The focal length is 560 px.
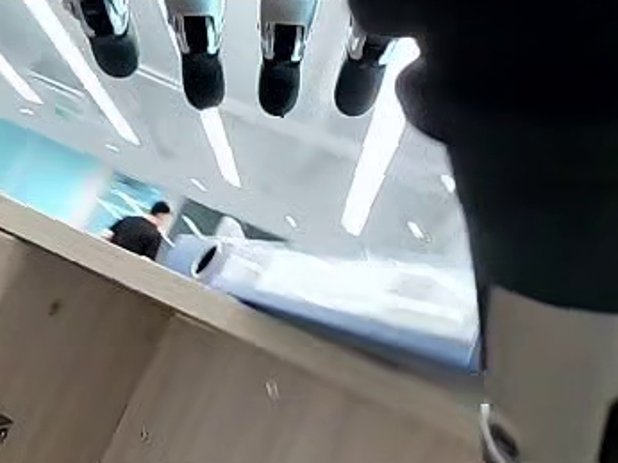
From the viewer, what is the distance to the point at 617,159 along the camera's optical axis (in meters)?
0.055

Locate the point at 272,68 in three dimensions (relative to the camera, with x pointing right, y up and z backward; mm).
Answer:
(-13, 56, -190)

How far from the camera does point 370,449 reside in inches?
21.16

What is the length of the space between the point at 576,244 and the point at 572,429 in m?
0.031

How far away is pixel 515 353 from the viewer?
0.074 metres

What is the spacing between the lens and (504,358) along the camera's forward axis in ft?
0.250

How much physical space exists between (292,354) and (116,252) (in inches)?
4.05

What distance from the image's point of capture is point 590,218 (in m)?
0.059

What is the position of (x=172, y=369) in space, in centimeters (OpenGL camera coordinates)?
(-14.2, -14.3, -56.3)

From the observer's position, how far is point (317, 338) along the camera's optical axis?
10.52 inches

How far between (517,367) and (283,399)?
0.504 m

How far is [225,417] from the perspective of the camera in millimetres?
548

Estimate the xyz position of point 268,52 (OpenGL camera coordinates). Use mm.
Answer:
(-14, 60, -186)

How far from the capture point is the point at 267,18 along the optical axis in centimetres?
17.5

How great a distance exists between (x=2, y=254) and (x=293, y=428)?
361mm

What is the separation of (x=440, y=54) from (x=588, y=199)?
20 mm

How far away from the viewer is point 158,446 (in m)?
0.539
